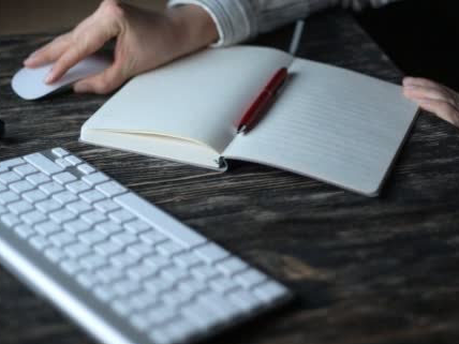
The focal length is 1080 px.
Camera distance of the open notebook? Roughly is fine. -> About 995 millimeters.
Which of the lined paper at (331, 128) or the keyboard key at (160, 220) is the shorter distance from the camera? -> The keyboard key.
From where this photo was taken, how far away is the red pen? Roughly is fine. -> About 1044 millimeters.
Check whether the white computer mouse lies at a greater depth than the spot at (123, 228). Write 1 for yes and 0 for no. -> 1
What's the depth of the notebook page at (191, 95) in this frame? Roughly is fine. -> About 1067 millimeters.
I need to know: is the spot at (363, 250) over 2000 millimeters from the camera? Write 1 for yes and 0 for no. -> 0
